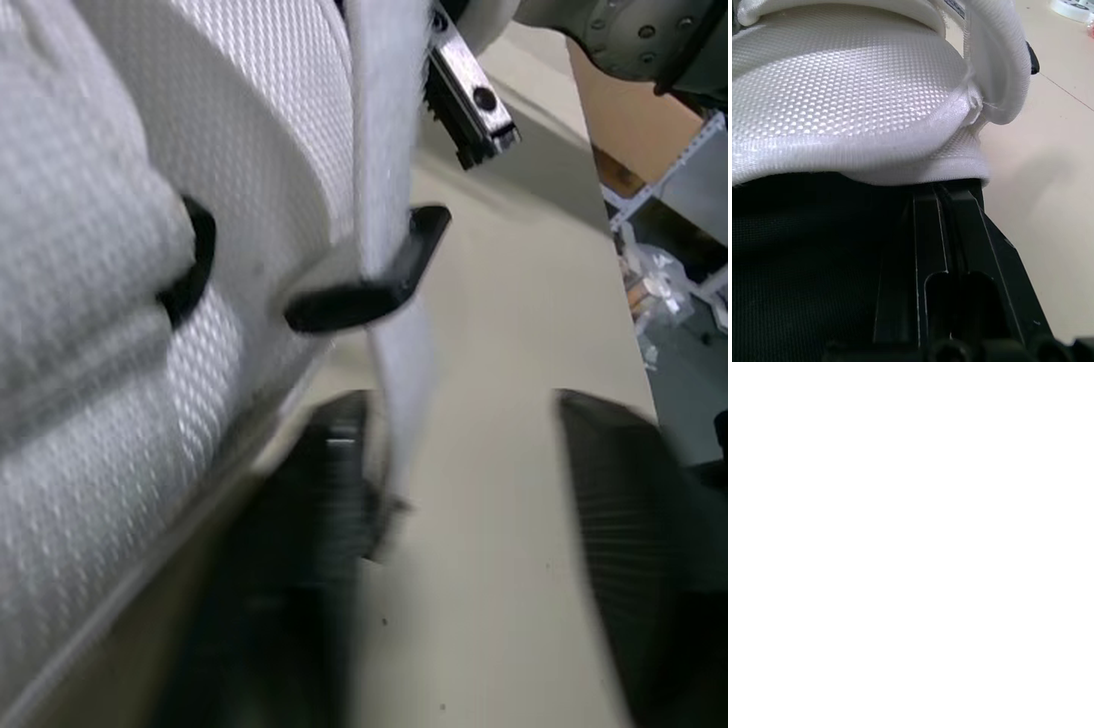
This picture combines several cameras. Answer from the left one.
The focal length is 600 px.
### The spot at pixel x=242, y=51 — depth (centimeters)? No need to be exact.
The spot at pixel x=242, y=51 sits about 7 cm away.

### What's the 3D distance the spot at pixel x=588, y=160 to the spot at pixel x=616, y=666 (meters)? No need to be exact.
Straight line: 0.26 m.

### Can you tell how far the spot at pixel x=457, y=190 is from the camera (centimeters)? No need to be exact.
20 cm, roughly.

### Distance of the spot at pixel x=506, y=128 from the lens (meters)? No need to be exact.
I'd estimate 0.13 m.

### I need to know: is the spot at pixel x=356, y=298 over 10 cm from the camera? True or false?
False.

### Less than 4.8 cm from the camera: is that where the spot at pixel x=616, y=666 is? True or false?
False.

